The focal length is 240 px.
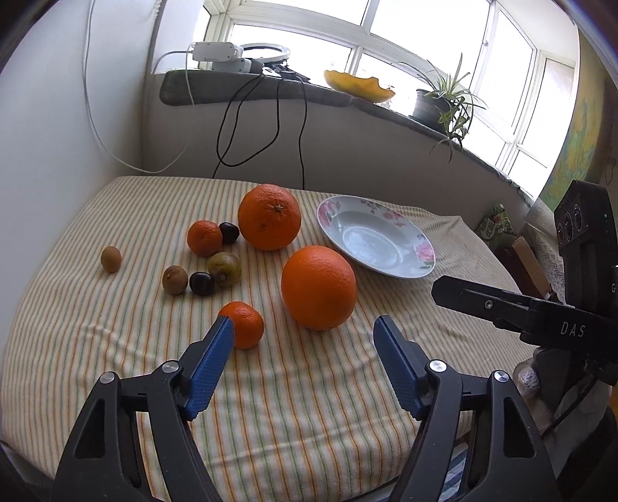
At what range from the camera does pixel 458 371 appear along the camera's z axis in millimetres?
195

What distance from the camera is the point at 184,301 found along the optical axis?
19.4 cm

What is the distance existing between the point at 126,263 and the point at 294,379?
0.684ft

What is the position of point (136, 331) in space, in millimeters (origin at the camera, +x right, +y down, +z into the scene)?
(-142, 63, 156)

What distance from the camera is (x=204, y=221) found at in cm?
23.9

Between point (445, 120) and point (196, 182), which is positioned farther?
point (445, 120)

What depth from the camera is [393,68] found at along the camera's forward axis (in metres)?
0.97

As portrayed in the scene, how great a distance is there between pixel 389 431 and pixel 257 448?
102mm

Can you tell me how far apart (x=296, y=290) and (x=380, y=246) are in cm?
19.4

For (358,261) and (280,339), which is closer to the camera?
(280,339)

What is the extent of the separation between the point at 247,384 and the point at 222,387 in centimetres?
1.9

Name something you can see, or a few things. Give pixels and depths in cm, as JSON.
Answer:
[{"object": "potted plant", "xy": [443, 100], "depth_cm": 45.0}, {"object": "striped cloth", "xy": [116, 340], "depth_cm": 14.2}, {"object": "white floral plate", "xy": [421, 255], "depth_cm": 31.0}]

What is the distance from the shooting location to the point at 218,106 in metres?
0.41

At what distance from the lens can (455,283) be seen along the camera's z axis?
0.385 ft

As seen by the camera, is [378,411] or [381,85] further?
[381,85]

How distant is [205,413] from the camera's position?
4.99 inches

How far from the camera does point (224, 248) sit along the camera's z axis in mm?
263

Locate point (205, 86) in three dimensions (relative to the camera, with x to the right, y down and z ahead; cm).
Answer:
(-20.7, -35.7, 37.0)
